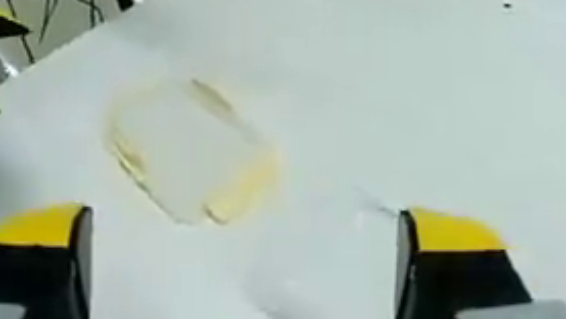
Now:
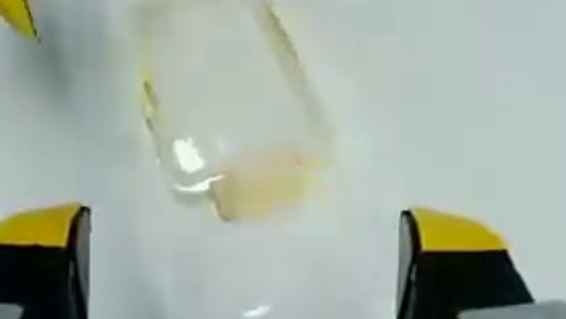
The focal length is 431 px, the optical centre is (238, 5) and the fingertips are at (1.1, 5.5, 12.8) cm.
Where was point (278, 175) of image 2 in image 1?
[242, 182]
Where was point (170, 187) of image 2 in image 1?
[171, 217]
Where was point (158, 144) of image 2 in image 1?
[152, 195]
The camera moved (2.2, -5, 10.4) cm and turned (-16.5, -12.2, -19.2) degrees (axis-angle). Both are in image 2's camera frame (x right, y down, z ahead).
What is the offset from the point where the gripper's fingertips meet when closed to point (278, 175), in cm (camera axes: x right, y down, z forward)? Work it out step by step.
Same point in image 1: (242, 182)
Lens distortion: small
Corrected for the turn = (242, 182) rotated by (16.5, 12.2, 19.2) degrees = (295, 59)
Parallax in y = 59 - 175 = -116 px
Pixels from centre = 59 - 5 = 54 px
Depth = (focal length * move down - pixels from centre * move ahead) / parallax = (431 * (-5) - 54 * 10.4) / (-116) = (-2155 - 561.6) / (-116) = -2716.6 / (-116) = 23.4 cm
Right of the camera: about 2.3 cm
Down from the camera: about 9.7 cm
From the fingertips = (right, down, depth) - fingertips = (2.3, 9.7, 23.4) - (1.1, 5.5, 12.8) = (1.2, 4.2, 10.6) cm
Between the fingers? no
